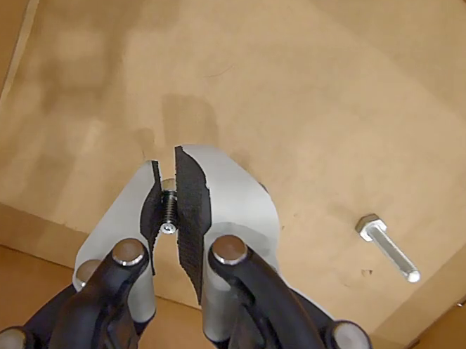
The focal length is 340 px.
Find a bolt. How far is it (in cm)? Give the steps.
Location: (372, 228)
Edges: (361, 218), (419, 276)
Apparent size = √((419 − 361)² + (276 − 218)²) = 82 px
True size ≈ 4.0 cm
Distance from the camera = focal length × true size / apparent size = 340 × 4.0 / 82 = 16.6 cm
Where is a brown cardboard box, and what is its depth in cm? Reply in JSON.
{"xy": [409, 17], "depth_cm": 13.6}
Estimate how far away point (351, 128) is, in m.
0.157
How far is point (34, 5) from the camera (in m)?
0.123
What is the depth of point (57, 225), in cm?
16.6
